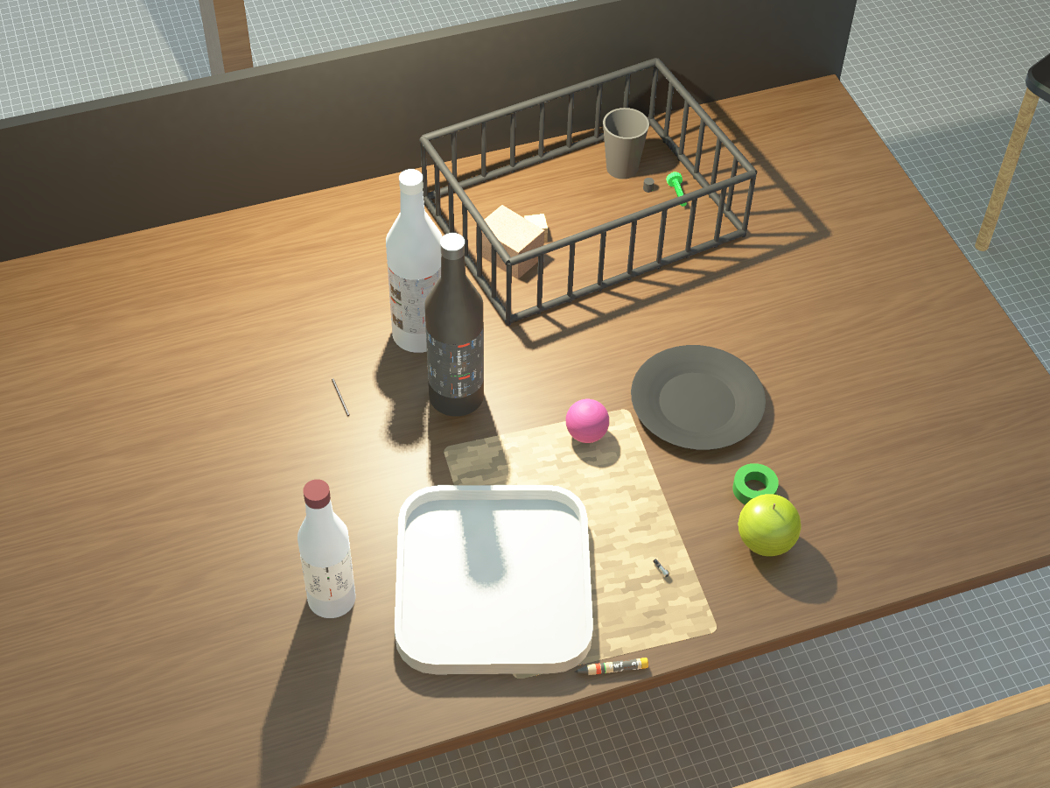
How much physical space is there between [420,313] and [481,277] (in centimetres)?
16.9

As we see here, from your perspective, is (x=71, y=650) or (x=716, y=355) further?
(x=716, y=355)

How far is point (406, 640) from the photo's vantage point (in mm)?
1989

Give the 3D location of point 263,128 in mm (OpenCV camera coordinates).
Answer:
(-380, -387, 2359)

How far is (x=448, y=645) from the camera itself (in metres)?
1.985

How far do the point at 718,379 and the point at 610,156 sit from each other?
1.426 ft

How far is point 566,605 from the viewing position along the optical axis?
2024 millimetres

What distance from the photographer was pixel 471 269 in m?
2.374

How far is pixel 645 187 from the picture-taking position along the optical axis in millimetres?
2492

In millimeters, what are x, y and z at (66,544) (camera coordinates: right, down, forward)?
(-586, 192, 2073)

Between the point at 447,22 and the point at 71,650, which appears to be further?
the point at 447,22

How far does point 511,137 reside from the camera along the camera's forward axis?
2.464 m

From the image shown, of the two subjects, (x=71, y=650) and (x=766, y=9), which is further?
(x=766, y=9)

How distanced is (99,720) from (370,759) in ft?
1.074

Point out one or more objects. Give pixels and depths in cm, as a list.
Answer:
- tray [493, 580]: 204.6 cm
- cup [624, 141]: 244.1 cm

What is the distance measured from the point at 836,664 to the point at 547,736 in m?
0.520

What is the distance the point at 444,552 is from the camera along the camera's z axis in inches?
81.54

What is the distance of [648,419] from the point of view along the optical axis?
2198 millimetres
